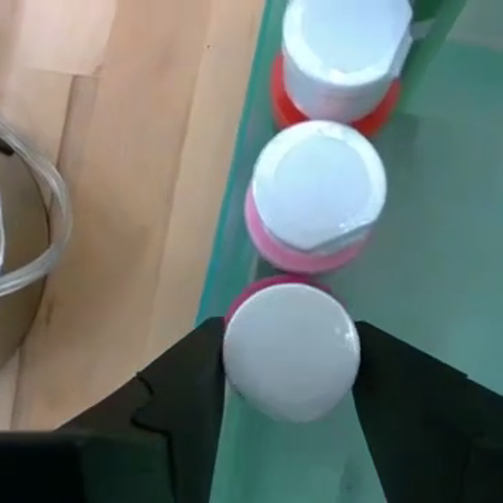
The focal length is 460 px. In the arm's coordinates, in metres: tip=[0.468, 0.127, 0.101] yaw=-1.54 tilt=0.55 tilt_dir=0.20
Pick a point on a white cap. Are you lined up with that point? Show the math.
White cap: pixel (293, 351)
Spot straight below the gripper: (287, 338)
Gap right in the picture ≈ 0.002 m
Gap up in the picture ≈ -0.003 m
Picture right, in the arm's axes = (cos(yaw), sin(yaw)) = (cos(-1.54), sin(-1.54)) = (0.031, -1.000)
Picture up, in the arm's axes = (-sin(yaw), cos(yaw)) = (1.000, 0.031)
Move = gap right × picture right + gap up × picture up = 0.002 × (0.031, -1.000) + (-0.003) × (1.000, 0.031) = (-0.003, -0.002) m
Goal = tip + move = (0.468, 0.127) + (-0.003, -0.002) = (0.465, 0.125) m
Length of the move = √((-0.003)² + (-0.002)²) = 0.004 m
Lined up (within 0.02 m)? 0.004 < 0.02, so yes
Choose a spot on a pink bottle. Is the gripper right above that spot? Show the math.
Pink bottle: pixel (315, 191)
Spot straight below the gripper: (287, 338)
Gap right in the picture ≈ 0.007 m
Gap up in the picture ≈ 0.027 m
Picture right, in the arm's axes = (cos(yaw), sin(yaw)) = (cos(-1.54), sin(-1.54)) = (0.031, -1.000)
Picture up, in the arm's axes = (-sin(yaw), cos(yaw)) = (1.000, 0.031)
Move = gap right × picture right + gap up × picture up = 0.007 × (0.031, -1.000) + 0.027 × (1.000, 0.031) = (0.027, -0.006) m
Goal = tip + move = (0.468, 0.127) + (0.027, -0.006) = (0.495, 0.121) m
Length of the move = √(0.027² + (-0.006)²) = 0.028 m
Lined up (within 0.02 m)? 0.028 ≥ 0.02, so no
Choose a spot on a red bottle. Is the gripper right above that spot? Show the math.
Red bottle: pixel (345, 57)
Spot straight below the gripper: (287, 338)
Gap right in the picture ≈ 0.014 m
Gap up in the picture ≈ 0.053 m
Picture right, in the arm's axes = (cos(yaw), sin(yaw)) = (cos(-1.54), sin(-1.54)) = (0.031, -1.000)
Picture up, in the arm's axes = (-sin(yaw), cos(yaw)) = (1.000, 0.031)
Move = gap right × picture right + gap up × picture up = 0.014 × (0.031, -1.000) + 0.053 × (1.000, 0.031) = (0.053, -0.012) m
Goal = tip + move = (0.468, 0.127) + (0.053, -0.012) = (0.521, 0.115) m
Length of the move = √(0.053² + (-0.012)²) = 0.054 m
Lined up (within 0.02 m)? 0.054 ≥ 0.02, so no
